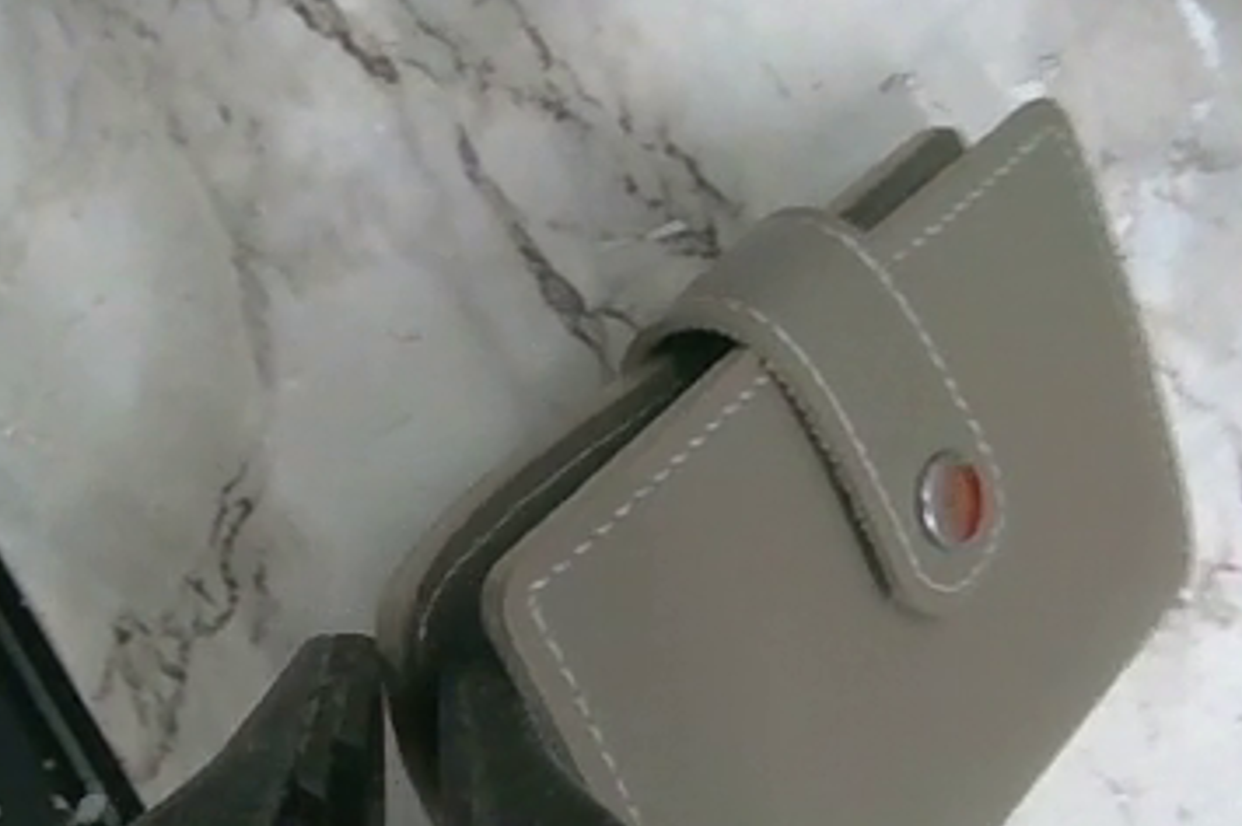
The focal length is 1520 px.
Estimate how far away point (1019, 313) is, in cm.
17.6
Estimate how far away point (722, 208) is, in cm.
20.1
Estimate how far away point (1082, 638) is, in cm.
18.3
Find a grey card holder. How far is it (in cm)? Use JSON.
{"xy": [820, 575], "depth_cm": 16.0}
